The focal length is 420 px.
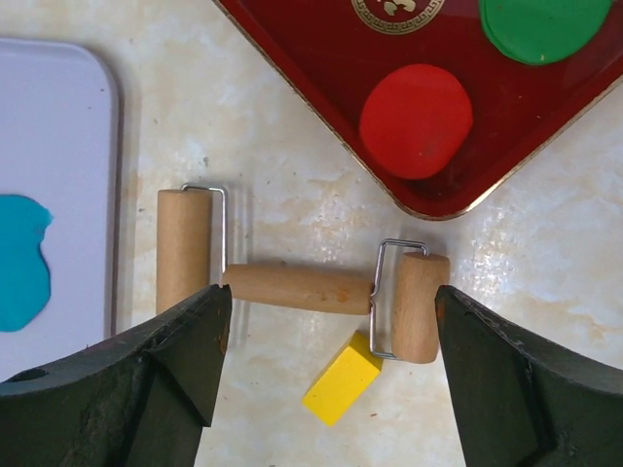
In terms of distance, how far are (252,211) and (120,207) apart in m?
0.098

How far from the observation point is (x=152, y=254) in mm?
301

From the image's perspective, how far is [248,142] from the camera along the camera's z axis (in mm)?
272

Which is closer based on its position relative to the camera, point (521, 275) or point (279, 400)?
point (521, 275)

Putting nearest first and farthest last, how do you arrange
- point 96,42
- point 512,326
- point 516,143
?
1. point 512,326
2. point 516,143
3. point 96,42

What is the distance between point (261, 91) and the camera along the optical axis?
10.45 inches

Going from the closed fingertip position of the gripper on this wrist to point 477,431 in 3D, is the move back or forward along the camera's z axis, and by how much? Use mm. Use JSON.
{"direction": "back", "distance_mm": 47}

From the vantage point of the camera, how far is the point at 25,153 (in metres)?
0.314

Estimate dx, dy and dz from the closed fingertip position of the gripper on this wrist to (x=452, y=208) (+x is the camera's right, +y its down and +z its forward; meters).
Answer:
(0.071, -0.035, 0.080)

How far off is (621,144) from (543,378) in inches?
8.17

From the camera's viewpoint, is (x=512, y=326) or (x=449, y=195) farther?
(x=449, y=195)

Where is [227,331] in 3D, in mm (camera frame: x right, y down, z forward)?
(-29, 34, 147)

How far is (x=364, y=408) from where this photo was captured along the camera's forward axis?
273 millimetres

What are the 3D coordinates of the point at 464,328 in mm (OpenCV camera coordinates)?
(42, 26, 112)

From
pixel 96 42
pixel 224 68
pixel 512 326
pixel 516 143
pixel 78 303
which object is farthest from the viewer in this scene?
pixel 78 303

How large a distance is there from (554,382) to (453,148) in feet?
0.597

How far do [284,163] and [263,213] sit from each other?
0.114 feet

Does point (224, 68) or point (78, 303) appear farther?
point (78, 303)

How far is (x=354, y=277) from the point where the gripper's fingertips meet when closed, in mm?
105

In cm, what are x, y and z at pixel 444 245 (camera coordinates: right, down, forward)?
(8.0, 0.7, 24.7)

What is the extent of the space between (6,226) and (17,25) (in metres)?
0.142

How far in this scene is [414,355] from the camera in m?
0.234

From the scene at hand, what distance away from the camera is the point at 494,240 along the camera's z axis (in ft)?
0.784

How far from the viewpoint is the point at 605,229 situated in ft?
0.729

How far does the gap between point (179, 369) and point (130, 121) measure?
0.235 m

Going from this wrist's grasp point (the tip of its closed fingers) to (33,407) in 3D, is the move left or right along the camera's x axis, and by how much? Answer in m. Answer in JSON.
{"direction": "left", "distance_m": 0.043}

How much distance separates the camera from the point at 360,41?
24.3 centimetres
